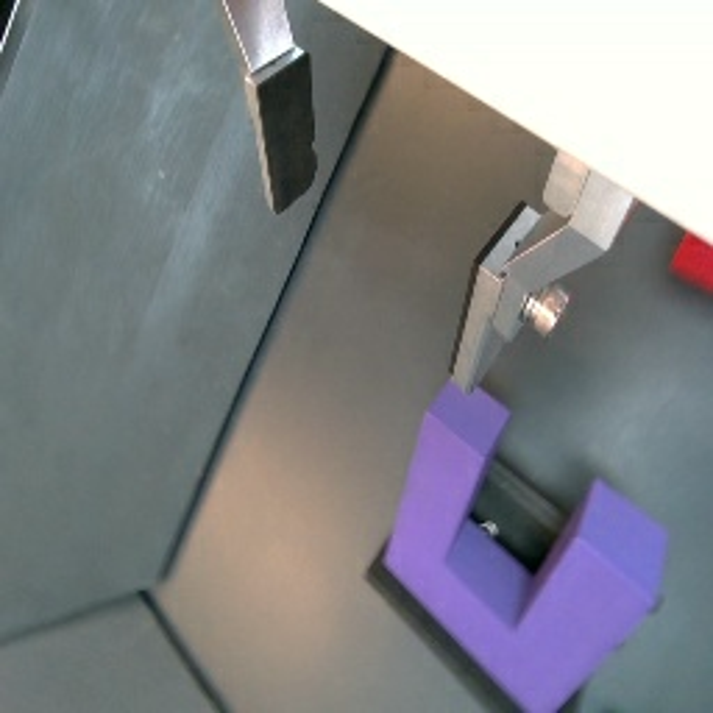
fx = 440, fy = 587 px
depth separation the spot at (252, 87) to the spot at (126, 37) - 14.7 centimeters
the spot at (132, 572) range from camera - 34.6 centimeters
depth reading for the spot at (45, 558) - 32.9 centimeters
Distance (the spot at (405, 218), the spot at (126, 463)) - 25.2 centimeters
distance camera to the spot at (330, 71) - 31.6 centimeters
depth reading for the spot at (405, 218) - 31.0 centimeters
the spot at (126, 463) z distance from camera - 33.2 centimeters
